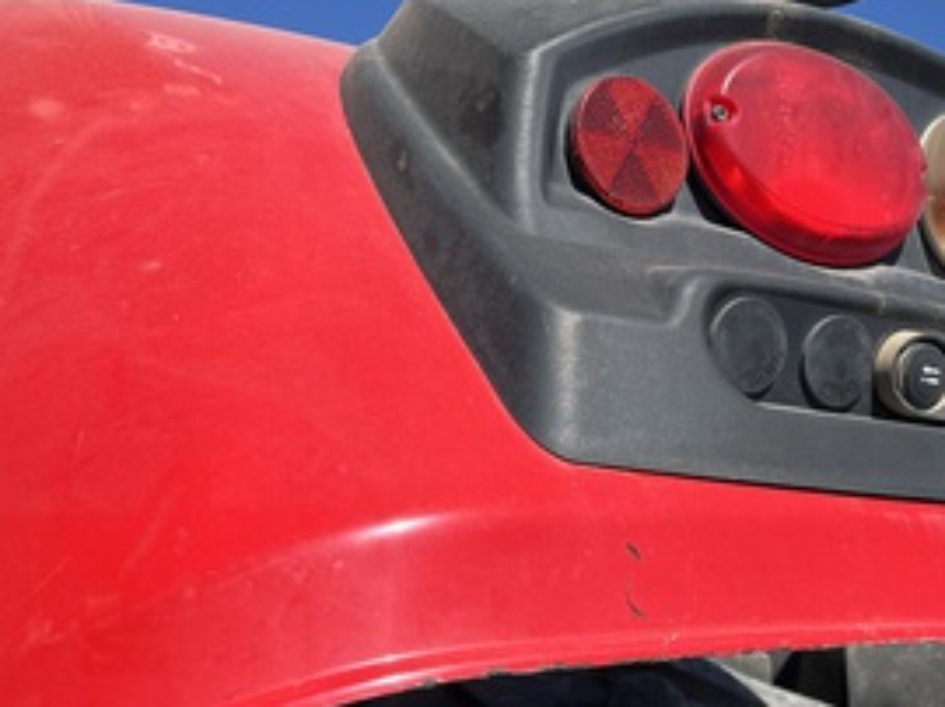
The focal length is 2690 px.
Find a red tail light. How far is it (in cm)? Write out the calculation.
Pixel: (806, 152)
Endpoints: (698, 71), (911, 229)
Span in the image = sqrt((911 - 698)^2 + (229 - 71)^2) = 265 px
Real span: about 13.4 cm
Depth = focal length * real span / span in the image = 2690 * 13.4 / 265 = 136.0 cm
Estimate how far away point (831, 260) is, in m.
1.358
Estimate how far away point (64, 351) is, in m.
1.321
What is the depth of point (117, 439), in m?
1.308
